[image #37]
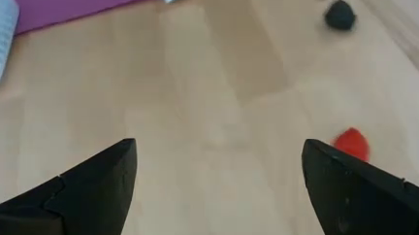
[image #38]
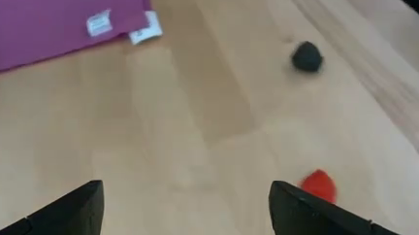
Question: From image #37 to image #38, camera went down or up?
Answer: Up.

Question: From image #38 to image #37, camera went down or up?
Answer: Down.

